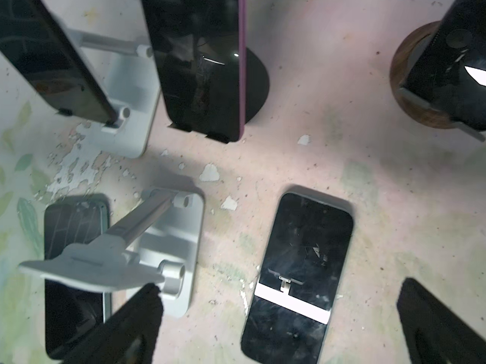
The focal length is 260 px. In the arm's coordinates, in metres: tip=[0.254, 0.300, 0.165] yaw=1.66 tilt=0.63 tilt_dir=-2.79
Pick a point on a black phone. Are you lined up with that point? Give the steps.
Black phone: pixel (288, 316)
Going straight down, the gripper lands at: (302, 229)
Error right in the picture ≈ -0.013 m
Error up in the picture ≈ -0.072 m
Picture right, in the arm's axes = (cos(yaw), sin(yaw)) = (cos(1.66), sin(1.66)) = (-0.089, 0.996)
Picture up, in the arm's axes = (-sin(yaw), cos(yaw)) = (-0.996, -0.089)
Move = error right × picture right + error up × picture up = -0.013 × (-0.089, 0.996) + (-0.072) × (-0.996, -0.089) = (0.073, -0.007) m
New position = tip + move = (0.254, 0.300) + (0.073, -0.007) = (0.327, 0.293) m
Distance to move = √(0.073² + (-0.007)²) = 0.073 m
Lined up (within 0.02 m)? 0.073 ≥ 0.02, so no
